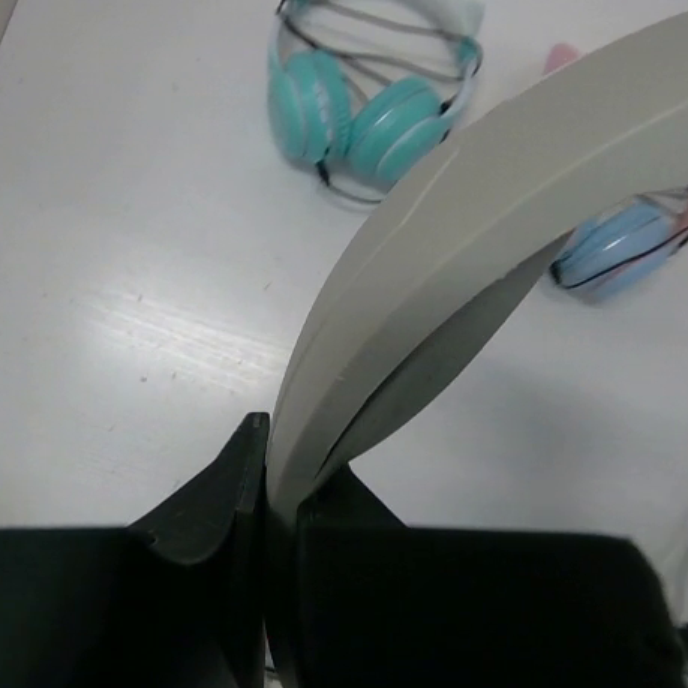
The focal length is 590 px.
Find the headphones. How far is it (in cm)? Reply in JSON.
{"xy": [399, 126], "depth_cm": 45.7}
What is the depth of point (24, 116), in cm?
50.8
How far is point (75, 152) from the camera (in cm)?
50.9
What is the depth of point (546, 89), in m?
0.083
